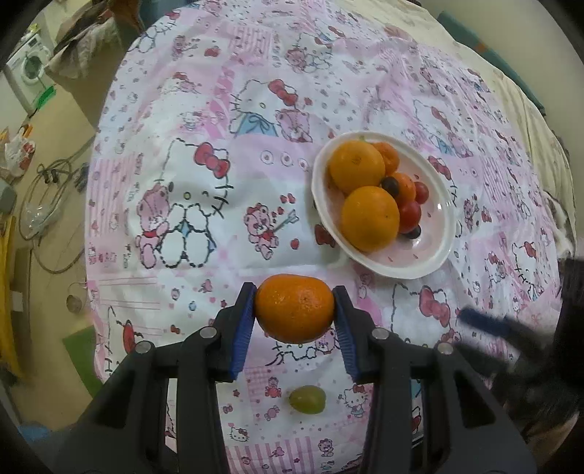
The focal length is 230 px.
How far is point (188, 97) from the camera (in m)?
0.232
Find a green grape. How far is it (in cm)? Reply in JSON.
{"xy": [309, 399], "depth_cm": 15.4}
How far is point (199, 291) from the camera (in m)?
0.179
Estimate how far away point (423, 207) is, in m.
0.269
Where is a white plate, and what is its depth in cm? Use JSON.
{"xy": [404, 259], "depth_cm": 23.3}
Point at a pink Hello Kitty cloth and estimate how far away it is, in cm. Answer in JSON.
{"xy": [223, 104], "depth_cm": 24.8}
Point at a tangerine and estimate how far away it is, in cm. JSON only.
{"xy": [295, 306], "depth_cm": 9.7}
